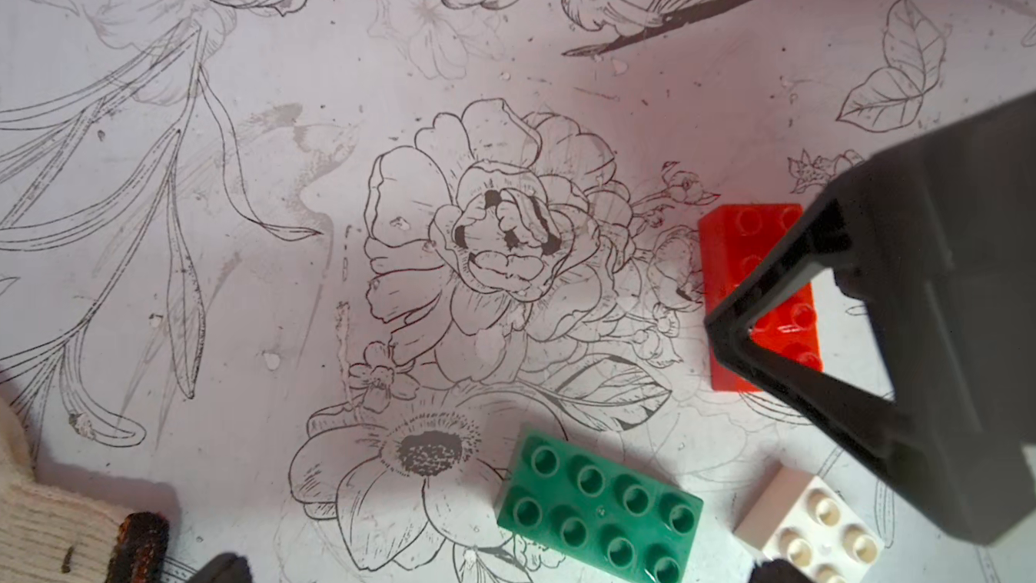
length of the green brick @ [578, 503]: 6 cm
